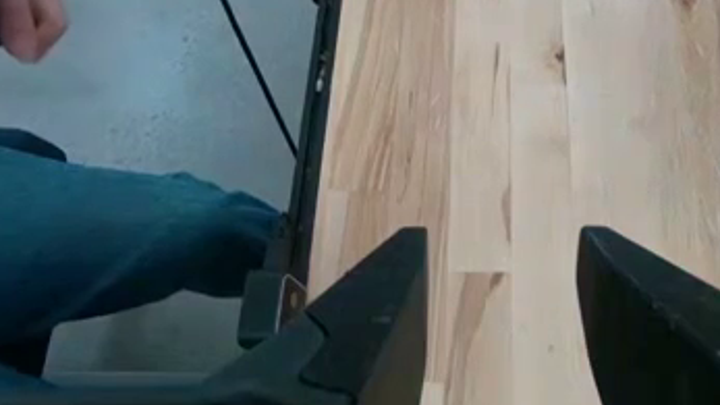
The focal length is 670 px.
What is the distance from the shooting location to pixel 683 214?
1.470ft

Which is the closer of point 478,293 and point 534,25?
point 478,293

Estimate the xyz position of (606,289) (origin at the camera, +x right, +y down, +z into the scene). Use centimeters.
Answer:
(3.5, 1.2, 9.4)

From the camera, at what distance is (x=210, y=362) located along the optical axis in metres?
1.194

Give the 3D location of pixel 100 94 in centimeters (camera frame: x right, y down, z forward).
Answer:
(-54.3, -23.2, 149.4)

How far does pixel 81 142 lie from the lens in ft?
4.776

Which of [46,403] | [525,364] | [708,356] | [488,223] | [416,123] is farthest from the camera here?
[416,123]

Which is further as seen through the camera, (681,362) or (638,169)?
(638,169)

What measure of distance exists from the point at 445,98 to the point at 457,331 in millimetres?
178

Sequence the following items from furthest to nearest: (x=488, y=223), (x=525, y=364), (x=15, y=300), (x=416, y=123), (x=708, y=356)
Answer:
(x=15, y=300) → (x=416, y=123) → (x=488, y=223) → (x=525, y=364) → (x=708, y=356)

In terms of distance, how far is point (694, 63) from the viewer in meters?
0.489

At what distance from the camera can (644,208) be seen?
17.93 inches

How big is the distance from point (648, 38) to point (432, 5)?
0.581ft

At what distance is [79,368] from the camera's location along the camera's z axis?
4.053 feet

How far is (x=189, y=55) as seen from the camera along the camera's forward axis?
1493mm

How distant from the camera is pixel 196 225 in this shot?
26.24 inches

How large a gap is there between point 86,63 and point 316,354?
161.2cm

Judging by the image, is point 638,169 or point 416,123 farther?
point 416,123

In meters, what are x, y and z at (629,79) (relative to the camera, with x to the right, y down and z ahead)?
(0.207, -0.094, 0.494)

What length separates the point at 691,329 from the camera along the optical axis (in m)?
0.069

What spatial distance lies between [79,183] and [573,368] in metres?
0.485

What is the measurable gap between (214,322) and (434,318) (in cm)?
83.0

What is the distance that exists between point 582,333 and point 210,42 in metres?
1.239
